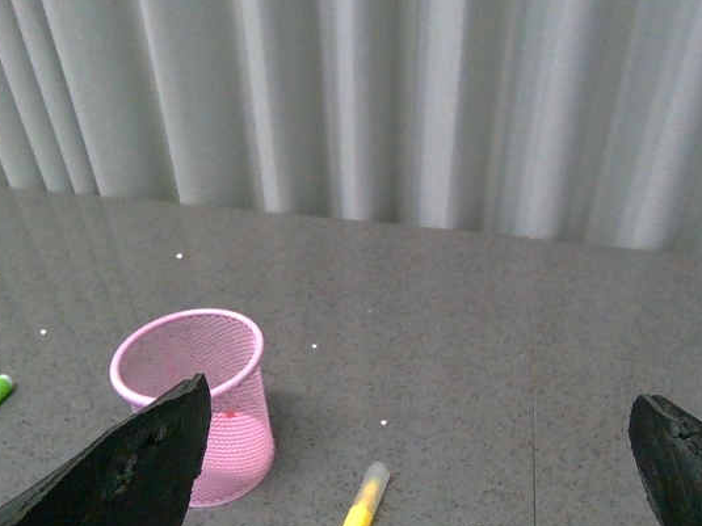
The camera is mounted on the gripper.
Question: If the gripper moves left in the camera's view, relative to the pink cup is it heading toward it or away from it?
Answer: Toward it

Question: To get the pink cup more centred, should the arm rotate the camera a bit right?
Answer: No

